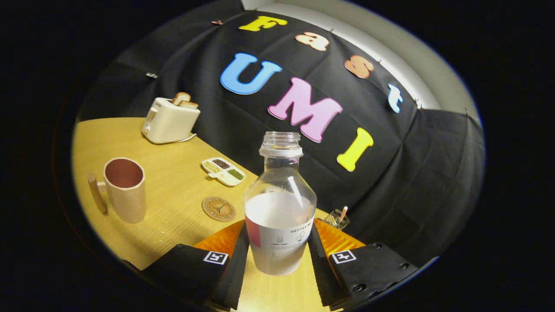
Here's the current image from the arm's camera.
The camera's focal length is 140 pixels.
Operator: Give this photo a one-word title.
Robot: Tabletop
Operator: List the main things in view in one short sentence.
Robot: A clear bottle between gripper fingers, a mug, a toaster with bread, a round coaster, a small white tray-like item and colourful letters on a black cloth are in view.
Operator: I want to know how far the uncapped bottle near (280, 208) is from the camera. (Unit: cm)
Robot: 9.1 centimeters
Operator: What's the 3D distance the point near (173, 191) to the uncapped bottle near (280, 208) (cm)?
Robot: 31.2 centimeters
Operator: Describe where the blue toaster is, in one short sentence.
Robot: The toaster is actually white or cream, and it sits at the back left of the table, behind the mug.
Operator: How far from the camera would you say point (266, 85) is (cm)?
Robot: 67.1 centimeters
